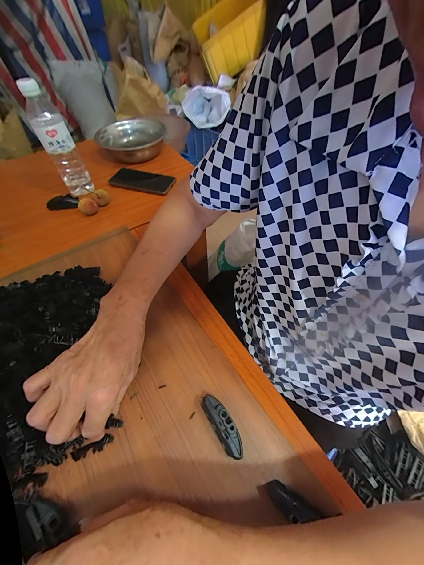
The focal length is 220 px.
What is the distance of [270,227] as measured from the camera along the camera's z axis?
264 millimetres

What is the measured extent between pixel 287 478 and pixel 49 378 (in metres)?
0.274

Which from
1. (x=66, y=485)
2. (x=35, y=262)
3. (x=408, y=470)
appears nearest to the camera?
(x=66, y=485)

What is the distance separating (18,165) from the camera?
1.925 feet

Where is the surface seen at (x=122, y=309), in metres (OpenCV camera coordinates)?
(-0.100, 0.030, 0.242)

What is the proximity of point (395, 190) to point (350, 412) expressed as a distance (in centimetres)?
34.9

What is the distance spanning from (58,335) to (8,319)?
0.263 feet

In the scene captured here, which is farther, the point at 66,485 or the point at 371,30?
the point at 66,485

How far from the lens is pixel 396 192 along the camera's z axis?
0.149 m

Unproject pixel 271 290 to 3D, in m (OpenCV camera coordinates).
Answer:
(0.087, 0.012, 0.321)

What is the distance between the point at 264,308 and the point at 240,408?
5.81 inches

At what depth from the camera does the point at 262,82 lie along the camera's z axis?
198mm

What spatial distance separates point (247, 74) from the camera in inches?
67.53

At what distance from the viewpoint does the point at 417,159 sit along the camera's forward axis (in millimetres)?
140

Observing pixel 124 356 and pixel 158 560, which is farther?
pixel 124 356

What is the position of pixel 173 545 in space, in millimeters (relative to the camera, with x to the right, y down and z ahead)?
(-27, 180, 149)

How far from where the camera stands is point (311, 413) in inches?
14.10

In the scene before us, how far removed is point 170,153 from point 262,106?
0.574m

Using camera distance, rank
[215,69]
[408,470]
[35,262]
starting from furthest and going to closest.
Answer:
[215,69], [408,470], [35,262]

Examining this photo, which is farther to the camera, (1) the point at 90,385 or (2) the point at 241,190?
(2) the point at 241,190

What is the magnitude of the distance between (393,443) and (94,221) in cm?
87.1

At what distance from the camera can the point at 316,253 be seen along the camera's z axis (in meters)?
0.244

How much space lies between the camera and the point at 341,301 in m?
0.239
